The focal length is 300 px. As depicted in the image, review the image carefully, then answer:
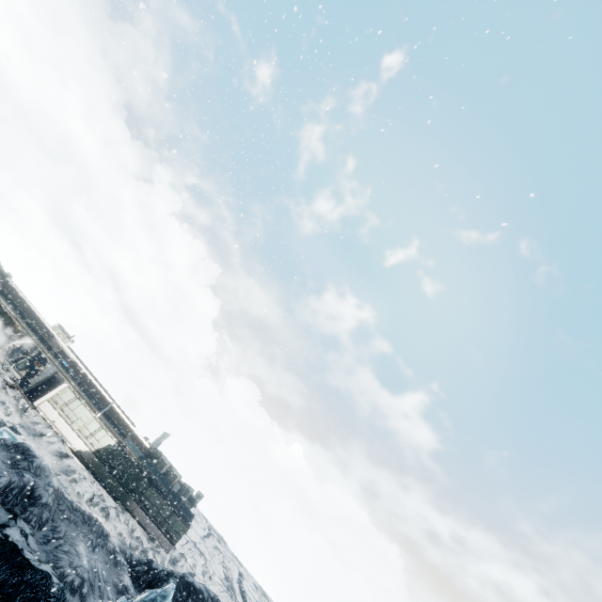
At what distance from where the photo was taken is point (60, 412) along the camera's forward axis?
87.7 ft

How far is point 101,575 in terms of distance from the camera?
45.3 ft

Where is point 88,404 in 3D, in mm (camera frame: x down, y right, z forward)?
(9760, -19918, 28266)

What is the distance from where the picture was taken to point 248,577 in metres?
53.4

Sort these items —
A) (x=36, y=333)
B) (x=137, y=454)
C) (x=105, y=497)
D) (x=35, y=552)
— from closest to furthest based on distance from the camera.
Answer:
(x=35, y=552) < (x=105, y=497) < (x=137, y=454) < (x=36, y=333)

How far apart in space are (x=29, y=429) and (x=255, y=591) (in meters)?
49.7

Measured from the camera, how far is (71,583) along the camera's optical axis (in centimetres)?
1134

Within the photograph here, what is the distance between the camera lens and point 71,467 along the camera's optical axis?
75.8ft

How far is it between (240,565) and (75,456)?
4431 centimetres

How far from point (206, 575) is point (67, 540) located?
1222 inches

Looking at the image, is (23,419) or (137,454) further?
(137,454)

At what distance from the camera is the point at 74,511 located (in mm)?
14453

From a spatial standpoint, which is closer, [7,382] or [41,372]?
[7,382]

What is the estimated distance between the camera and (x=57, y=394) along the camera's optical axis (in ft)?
88.4

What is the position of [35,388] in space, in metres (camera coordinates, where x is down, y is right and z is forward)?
(7.69, -23.24, 26.33)

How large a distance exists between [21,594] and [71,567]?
512cm

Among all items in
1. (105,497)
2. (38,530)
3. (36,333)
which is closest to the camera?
(38,530)

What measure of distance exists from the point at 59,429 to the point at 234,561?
44.3 meters

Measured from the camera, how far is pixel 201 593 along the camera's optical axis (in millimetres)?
19344

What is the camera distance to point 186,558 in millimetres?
33844

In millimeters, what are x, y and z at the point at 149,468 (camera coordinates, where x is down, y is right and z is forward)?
(16203, -14660, 29047)

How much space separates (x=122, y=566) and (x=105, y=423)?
16.0 m

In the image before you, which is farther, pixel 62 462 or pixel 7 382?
pixel 7 382
